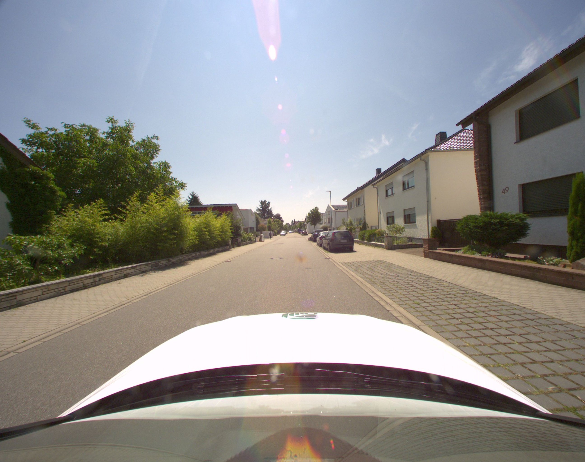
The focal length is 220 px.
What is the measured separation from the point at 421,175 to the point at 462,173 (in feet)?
7.72

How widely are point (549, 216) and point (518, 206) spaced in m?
1.24

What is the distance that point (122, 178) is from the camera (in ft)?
56.0

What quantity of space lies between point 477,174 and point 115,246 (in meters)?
16.9

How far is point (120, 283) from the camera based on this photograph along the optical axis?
736 centimetres

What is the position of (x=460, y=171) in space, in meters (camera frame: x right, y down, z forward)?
(10.93, -3.84, 14.64)

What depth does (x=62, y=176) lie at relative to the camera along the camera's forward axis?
1316cm

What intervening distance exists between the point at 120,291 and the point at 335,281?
6245 mm

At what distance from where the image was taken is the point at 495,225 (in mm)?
7898

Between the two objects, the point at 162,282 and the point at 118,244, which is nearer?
the point at 162,282

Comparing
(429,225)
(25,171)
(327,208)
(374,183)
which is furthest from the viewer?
(327,208)

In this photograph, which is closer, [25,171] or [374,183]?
[25,171]

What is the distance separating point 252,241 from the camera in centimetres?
3162

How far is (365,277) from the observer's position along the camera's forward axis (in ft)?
23.4

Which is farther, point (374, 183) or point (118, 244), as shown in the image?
point (374, 183)

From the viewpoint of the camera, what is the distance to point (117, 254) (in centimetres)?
1063

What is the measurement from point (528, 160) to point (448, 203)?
254 inches

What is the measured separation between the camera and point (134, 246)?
33.9 feet

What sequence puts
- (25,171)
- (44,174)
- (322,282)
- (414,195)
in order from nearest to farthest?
(322,282) < (25,171) < (44,174) < (414,195)

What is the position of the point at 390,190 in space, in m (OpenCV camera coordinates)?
(9.53, -3.91, 22.19)

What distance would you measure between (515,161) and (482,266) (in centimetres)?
517

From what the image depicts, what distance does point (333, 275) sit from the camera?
7.75 m

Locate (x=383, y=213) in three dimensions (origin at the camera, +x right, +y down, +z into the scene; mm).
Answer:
(9191, -1646, 23244)
